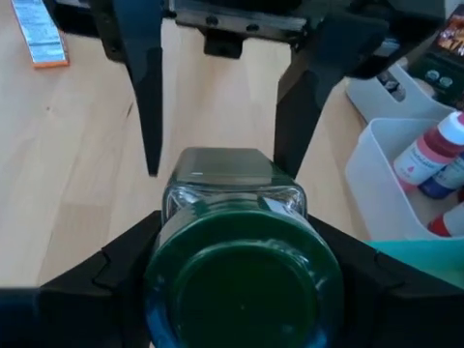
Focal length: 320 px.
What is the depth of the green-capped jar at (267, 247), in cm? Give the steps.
True size ≈ 3.5 cm
Opposite edges: (158, 247), (328, 247)
Size in the image = 328 − 158 = 170 px
Depth = focal length × true size ÷ size in the image = 320 × 3.5 ÷ 170 = 6.6 cm
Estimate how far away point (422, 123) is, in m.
0.31
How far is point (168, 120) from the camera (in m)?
0.36
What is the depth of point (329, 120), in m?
0.40
